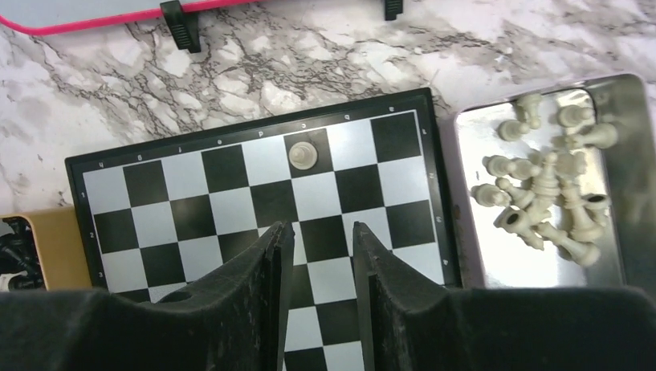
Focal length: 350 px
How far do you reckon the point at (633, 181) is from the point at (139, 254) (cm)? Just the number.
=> 35.5
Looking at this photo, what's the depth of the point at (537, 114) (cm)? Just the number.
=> 24.2
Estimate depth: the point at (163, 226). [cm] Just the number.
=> 26.6
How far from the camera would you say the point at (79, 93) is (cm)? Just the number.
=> 28.2
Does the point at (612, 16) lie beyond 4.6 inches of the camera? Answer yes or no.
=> Yes
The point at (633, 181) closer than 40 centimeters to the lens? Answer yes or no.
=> Yes
